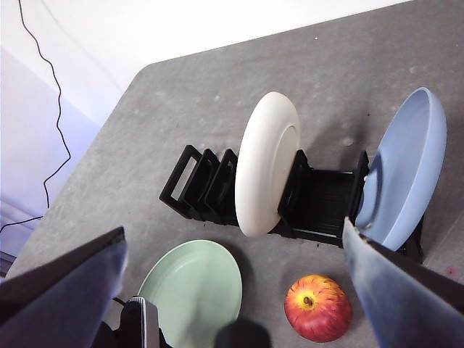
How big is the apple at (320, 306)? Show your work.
Real size ≈ 7.0 cm
Edges: (296, 331), (340, 287)
Size in the image = sqrt((340 - 296)^2 + (331 - 287)^2) = 62 px
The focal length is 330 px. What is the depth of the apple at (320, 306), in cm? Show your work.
Distance = focal length * real size / size in the image = 330 * 7.0 / 62 = 37.3 cm
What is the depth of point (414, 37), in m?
0.589
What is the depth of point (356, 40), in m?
0.663
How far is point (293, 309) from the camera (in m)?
0.375
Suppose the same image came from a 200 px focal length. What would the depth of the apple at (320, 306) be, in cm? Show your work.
Distance = focal length * real size / size in the image = 200 * 7.0 / 62 = 22.6 cm
